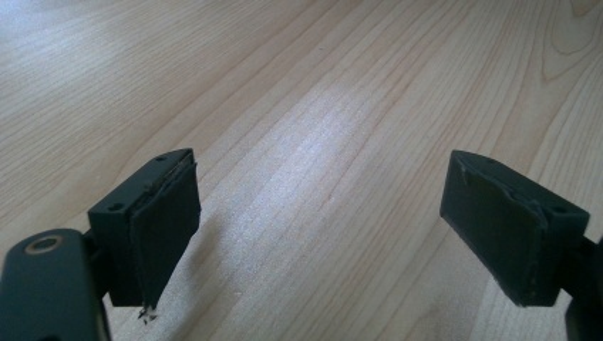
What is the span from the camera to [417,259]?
0.384ft

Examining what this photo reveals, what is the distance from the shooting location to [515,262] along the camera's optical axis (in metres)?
0.072

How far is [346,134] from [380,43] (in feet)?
0.216

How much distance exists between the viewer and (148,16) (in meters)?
0.167

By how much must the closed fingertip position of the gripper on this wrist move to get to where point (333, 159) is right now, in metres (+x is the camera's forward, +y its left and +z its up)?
(0.023, -0.004, 0.007)

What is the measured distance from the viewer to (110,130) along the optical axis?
13.3 centimetres

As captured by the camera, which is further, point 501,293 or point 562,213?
point 501,293

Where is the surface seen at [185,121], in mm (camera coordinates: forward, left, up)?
(138, 52, 22)

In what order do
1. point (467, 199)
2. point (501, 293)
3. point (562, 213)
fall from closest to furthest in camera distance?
point (562, 213)
point (467, 199)
point (501, 293)

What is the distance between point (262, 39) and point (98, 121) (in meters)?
0.089

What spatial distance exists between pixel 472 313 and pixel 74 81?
19.4cm

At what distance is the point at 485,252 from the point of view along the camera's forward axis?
0.271 ft

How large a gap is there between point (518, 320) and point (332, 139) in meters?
0.097

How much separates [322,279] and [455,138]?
9.1 cm

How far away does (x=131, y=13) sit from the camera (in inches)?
6.56

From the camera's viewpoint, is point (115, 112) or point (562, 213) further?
point (115, 112)

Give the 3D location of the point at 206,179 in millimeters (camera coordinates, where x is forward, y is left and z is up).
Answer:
(126, 39, -4)

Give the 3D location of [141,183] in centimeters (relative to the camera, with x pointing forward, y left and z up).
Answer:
(7.4, 3.9, -0.3)

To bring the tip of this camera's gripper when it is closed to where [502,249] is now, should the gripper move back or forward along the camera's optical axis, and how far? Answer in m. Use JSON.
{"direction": "back", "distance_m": 0.035}

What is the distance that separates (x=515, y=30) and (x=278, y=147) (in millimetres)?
165

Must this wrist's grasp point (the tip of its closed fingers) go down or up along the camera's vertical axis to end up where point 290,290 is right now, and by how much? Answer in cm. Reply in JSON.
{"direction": "down", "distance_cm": 4.0}

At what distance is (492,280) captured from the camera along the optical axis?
0.378 ft

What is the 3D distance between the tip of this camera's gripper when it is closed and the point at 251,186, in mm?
34

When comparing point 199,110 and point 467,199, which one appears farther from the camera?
point 199,110

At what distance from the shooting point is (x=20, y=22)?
158 mm

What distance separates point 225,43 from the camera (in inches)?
6.36

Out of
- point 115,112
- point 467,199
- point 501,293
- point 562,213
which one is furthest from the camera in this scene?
point 115,112
